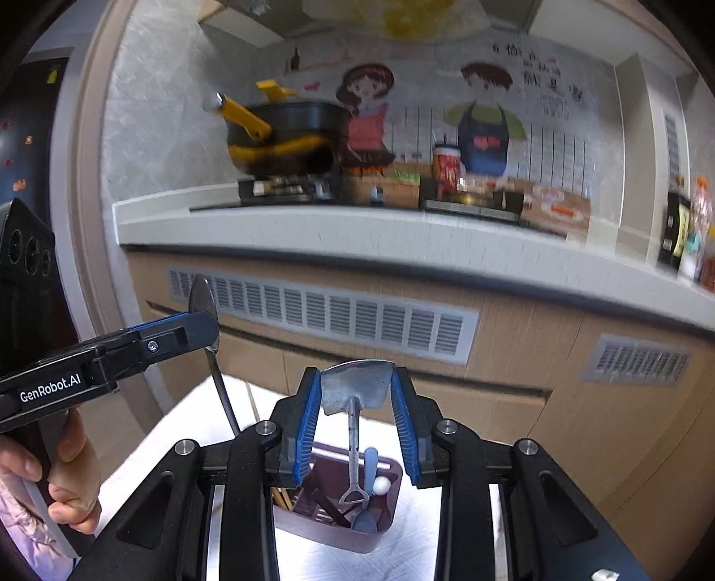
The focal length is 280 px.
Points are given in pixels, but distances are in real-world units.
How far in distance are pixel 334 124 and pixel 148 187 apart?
0.525m

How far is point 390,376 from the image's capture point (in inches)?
4.63

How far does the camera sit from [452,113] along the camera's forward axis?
69.2cm

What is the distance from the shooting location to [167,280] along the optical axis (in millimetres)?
500

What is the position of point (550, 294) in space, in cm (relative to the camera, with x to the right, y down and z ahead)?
(24.0, 0.2, 28.3)

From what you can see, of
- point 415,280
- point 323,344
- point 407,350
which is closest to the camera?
point 415,280

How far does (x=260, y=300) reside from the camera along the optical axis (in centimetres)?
42.5

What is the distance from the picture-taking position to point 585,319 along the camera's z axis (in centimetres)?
27.3

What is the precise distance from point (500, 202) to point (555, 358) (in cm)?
31.4

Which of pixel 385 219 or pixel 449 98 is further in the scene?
pixel 449 98

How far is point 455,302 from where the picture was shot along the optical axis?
1.078 feet

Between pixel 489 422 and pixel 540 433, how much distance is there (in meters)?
0.106

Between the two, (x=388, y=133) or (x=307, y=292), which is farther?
(x=388, y=133)

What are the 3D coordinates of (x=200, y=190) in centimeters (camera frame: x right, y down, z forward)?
(-49.8, -32.3, 73.5)

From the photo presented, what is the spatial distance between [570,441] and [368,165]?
919mm

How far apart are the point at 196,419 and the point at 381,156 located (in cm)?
86.5

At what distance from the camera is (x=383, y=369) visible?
11.7 cm

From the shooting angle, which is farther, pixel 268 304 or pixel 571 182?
pixel 571 182

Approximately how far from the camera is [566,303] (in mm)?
279

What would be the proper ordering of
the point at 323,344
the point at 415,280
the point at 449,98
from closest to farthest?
the point at 415,280, the point at 323,344, the point at 449,98

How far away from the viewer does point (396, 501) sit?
0.679ft

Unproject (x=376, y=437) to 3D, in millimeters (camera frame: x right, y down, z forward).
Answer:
(32, 239, 404)

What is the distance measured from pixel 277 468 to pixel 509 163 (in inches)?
35.92
